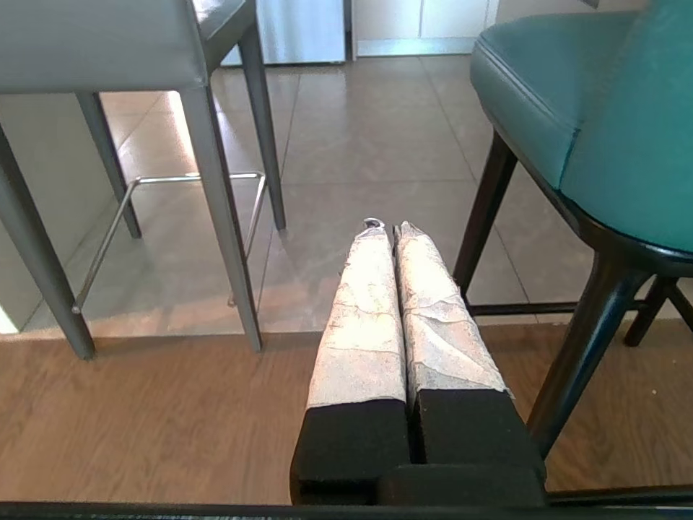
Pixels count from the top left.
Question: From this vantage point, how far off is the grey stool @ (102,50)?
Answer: 589 millimetres.

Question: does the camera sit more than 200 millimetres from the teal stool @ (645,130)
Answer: Yes.

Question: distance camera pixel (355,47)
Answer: 2342 millimetres.

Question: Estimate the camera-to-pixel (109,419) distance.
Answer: 841 millimetres.

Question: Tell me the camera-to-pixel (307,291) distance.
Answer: 1086 millimetres.

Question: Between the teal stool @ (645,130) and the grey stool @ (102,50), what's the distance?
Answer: 608 millimetres.

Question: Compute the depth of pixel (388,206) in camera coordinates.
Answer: 1345 millimetres.

